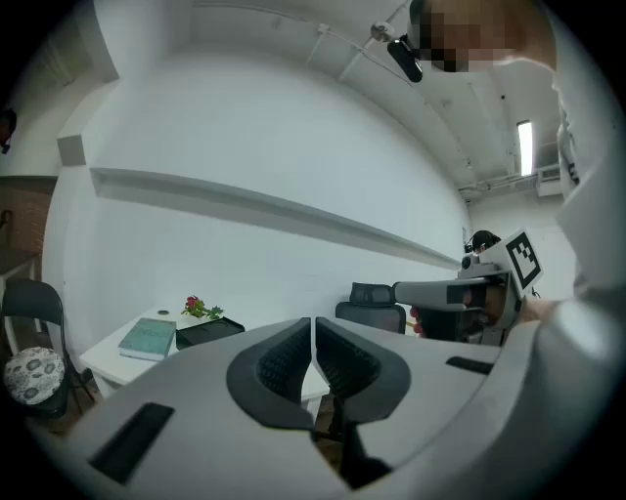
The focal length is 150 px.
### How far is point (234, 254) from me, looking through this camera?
792 mm

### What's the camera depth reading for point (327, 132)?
949 mm

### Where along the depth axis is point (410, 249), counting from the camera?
1562 mm

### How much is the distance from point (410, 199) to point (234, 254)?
1700 mm

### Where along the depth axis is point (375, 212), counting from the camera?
1089 mm

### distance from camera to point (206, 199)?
727 mm

